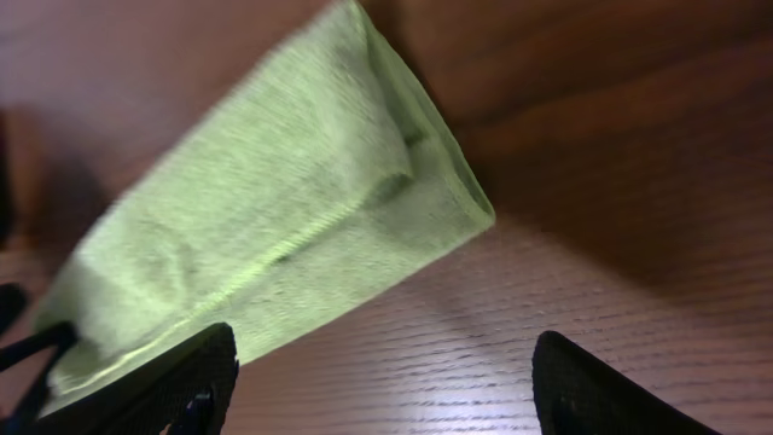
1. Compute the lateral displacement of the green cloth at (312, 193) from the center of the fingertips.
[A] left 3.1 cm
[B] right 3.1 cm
A
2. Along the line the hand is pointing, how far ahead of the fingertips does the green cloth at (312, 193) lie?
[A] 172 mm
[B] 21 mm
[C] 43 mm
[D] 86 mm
D
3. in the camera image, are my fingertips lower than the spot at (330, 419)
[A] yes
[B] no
B
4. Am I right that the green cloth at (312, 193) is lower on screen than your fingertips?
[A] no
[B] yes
A
